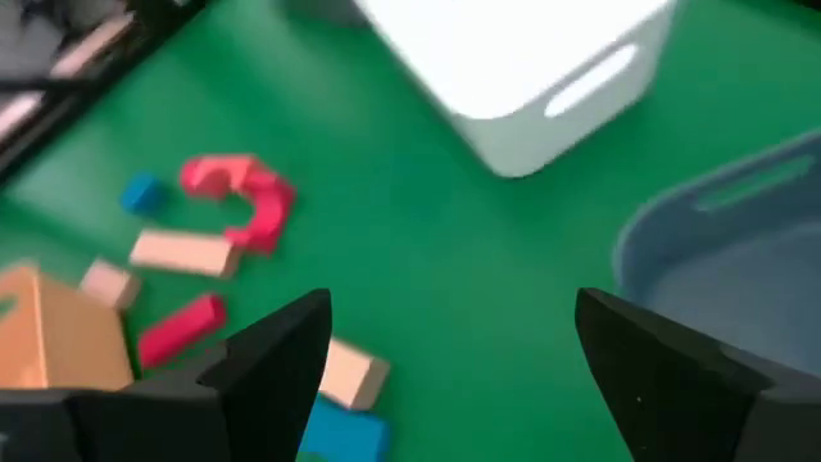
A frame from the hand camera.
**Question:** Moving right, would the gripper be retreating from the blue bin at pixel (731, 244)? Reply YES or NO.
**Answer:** NO

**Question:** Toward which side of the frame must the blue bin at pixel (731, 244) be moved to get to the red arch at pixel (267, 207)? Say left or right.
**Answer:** left

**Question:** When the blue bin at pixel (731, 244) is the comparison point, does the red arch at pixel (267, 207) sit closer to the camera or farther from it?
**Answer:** farther

